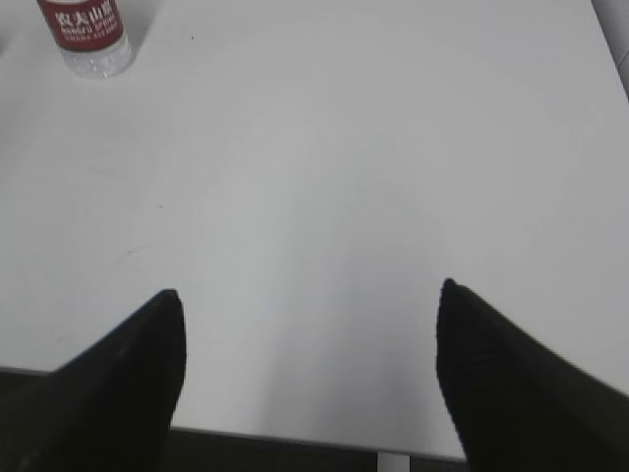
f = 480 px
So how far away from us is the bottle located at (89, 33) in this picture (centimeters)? 43.0
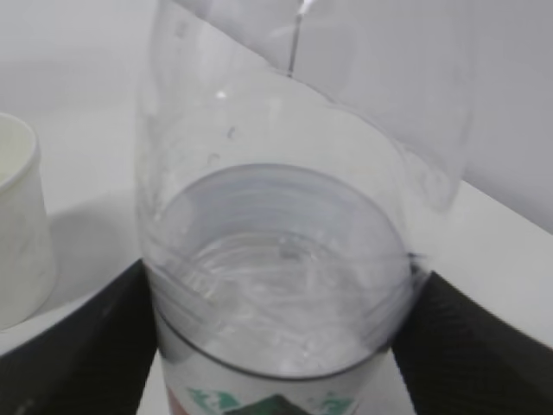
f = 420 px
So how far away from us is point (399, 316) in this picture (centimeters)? 10.8
